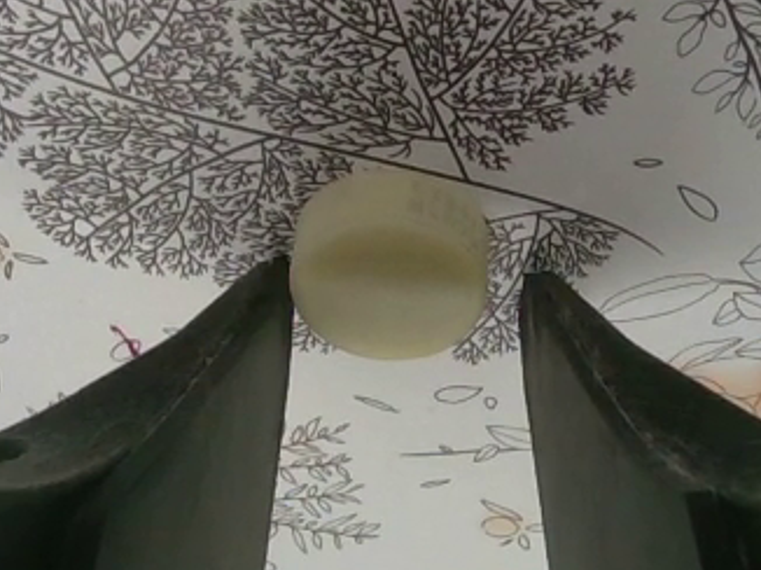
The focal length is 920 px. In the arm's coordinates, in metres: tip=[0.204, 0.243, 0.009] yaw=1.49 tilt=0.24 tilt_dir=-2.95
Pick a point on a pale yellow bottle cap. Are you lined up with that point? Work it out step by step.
Pale yellow bottle cap: pixel (393, 241)
Going straight down, the gripper lands at: (404, 284)
Error right in the picture ≈ 0.000 m
Error up in the picture ≈ 0.018 m
Picture right, in the arm's axes = (cos(yaw), sin(yaw)) = (cos(1.49), sin(1.49)) = (0.081, 0.997)
Picture up, in the arm's axes = (-sin(yaw), cos(yaw)) = (-0.997, 0.081)
Move = error right × picture right + error up × picture up = 0.000 × (0.081, 0.997) + 0.018 × (-0.997, 0.081) = (-0.018, 0.001) m
Goal = tip + move = (0.204, 0.243) + (-0.018, 0.001) = (0.186, 0.244) m
Length of the move = √((-0.018)² + 0.001²) = 0.018 m
Lined up (within 0.02 m)? 0.018 < 0.02, so yes
